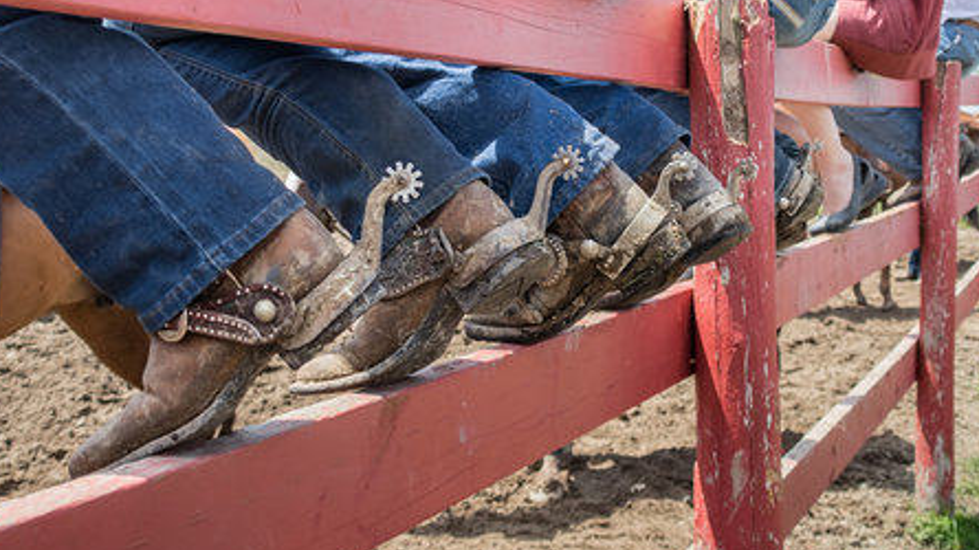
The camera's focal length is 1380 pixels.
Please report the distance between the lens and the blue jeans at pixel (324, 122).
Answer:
4.8 ft
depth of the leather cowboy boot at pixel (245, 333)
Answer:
4.2 ft
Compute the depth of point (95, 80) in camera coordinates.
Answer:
4.2 ft
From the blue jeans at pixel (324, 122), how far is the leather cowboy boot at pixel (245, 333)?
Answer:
0.9 ft
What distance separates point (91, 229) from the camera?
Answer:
4.2 ft
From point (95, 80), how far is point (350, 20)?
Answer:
0.8 ft
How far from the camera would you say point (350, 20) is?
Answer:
4.3 ft
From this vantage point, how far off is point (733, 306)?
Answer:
5.8 ft
